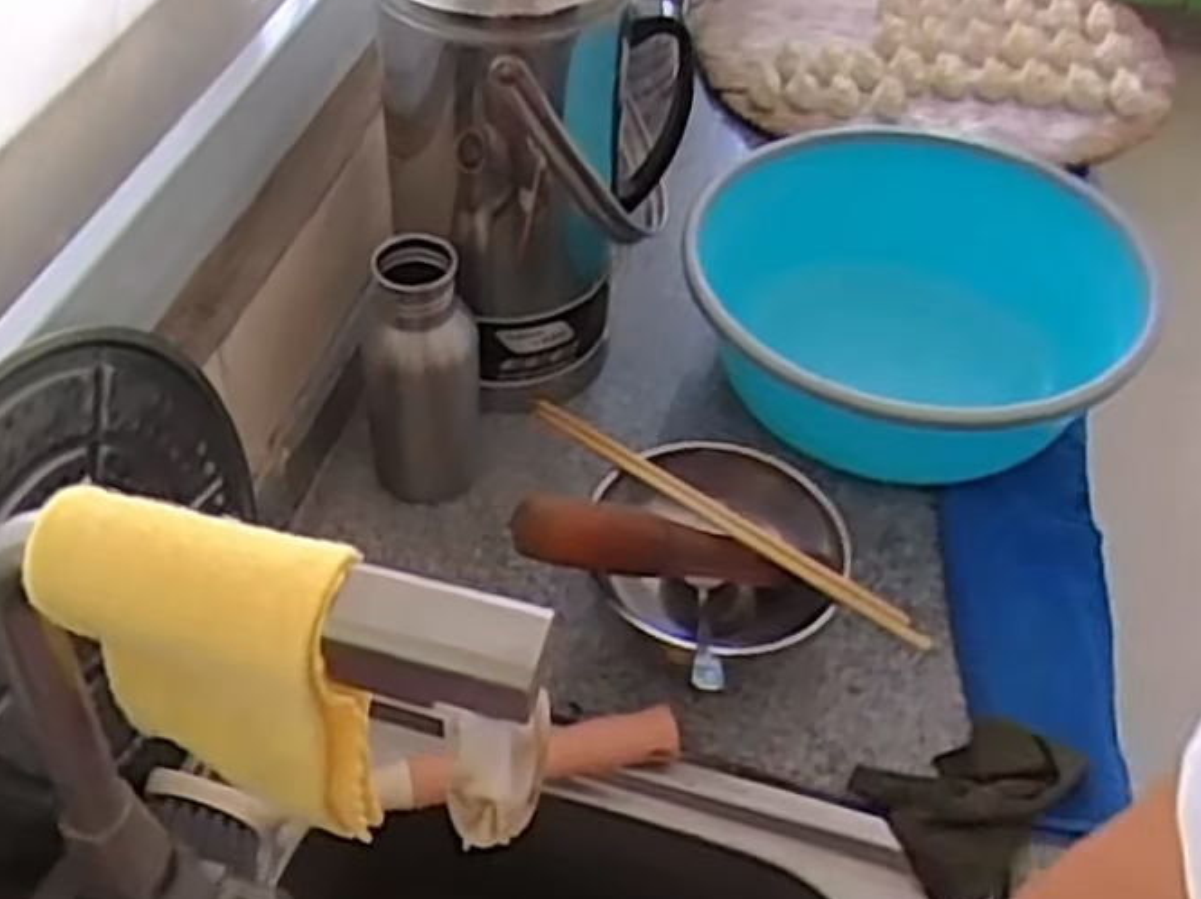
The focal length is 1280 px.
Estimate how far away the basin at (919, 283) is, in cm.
86.6
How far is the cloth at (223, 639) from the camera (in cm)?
40.9
